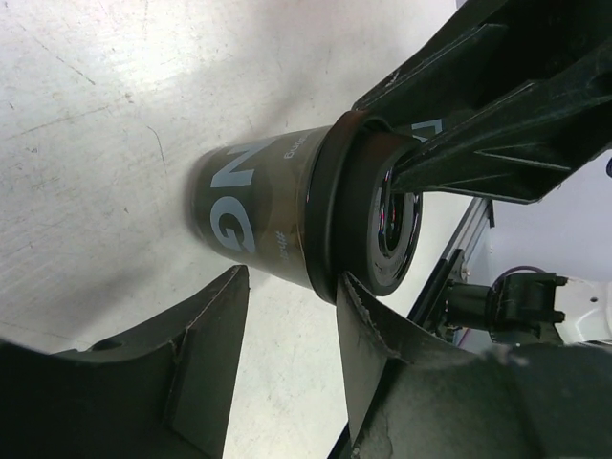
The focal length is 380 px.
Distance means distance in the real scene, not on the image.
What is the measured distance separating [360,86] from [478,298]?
325mm

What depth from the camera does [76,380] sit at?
0.147ft

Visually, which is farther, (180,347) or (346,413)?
(346,413)

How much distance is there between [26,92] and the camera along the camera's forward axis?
147 millimetres

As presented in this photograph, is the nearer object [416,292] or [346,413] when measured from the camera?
[346,413]

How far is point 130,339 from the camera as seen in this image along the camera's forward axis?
77mm

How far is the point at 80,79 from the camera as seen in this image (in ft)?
0.532

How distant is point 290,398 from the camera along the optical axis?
282 mm

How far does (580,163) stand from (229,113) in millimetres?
182

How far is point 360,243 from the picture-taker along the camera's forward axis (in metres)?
0.138

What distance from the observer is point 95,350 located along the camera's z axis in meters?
0.071

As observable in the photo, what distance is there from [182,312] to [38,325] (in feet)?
0.321

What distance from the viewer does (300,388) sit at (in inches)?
11.51

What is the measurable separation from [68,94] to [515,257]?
834 millimetres

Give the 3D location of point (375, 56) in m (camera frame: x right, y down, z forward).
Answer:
(0.070, -0.174, 0.367)

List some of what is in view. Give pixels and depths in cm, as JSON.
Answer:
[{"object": "cup", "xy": [278, 215], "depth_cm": 15.3}]

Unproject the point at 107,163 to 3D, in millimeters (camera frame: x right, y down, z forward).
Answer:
(-91, -33, 173)

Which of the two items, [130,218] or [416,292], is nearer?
[130,218]
